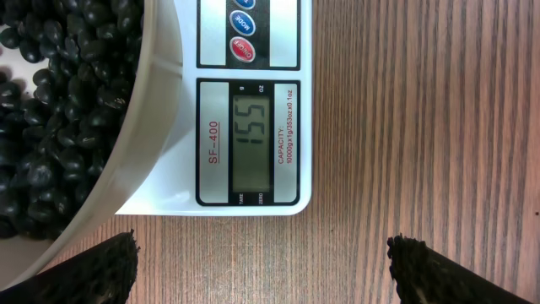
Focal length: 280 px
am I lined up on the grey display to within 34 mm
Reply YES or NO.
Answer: YES
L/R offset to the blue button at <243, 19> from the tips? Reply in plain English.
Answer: 14 mm left or so.
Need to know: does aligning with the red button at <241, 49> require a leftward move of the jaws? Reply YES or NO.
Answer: YES
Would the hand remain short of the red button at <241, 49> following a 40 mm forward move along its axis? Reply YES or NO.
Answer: YES
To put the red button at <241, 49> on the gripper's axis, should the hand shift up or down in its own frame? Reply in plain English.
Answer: It's up in the gripper's frame.
